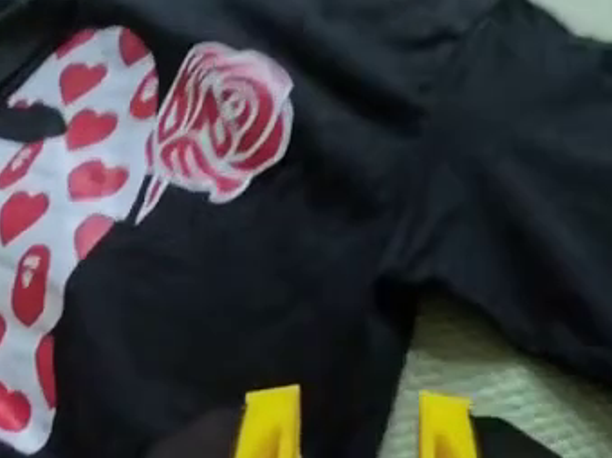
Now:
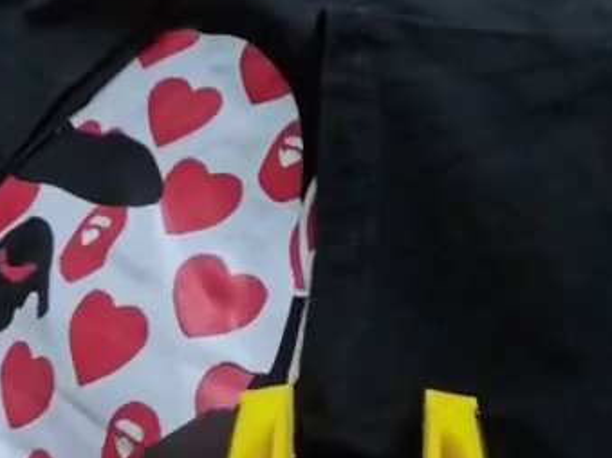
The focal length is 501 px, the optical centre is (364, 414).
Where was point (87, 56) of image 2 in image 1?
[17, 58]
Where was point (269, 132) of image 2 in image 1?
[136, 81]
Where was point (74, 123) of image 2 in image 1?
[10, 102]
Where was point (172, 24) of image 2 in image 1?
[76, 27]
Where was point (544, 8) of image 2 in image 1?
out of view
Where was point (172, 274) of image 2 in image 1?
[69, 172]
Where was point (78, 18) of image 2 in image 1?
[12, 35]
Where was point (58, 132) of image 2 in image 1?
out of view
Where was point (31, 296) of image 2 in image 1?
out of view
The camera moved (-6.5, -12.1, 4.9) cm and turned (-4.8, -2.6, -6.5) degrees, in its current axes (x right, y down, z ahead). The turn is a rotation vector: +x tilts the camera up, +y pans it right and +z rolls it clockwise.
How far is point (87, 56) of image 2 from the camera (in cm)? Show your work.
Same point in image 1: (17, 58)
Lens distortion: too large to triangulate
Estimated depth: about 19.5 cm
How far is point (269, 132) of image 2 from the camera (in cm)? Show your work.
Same point in image 1: (136, 81)
Lens distortion: too large to triangulate
Estimated depth: about 19.3 cm
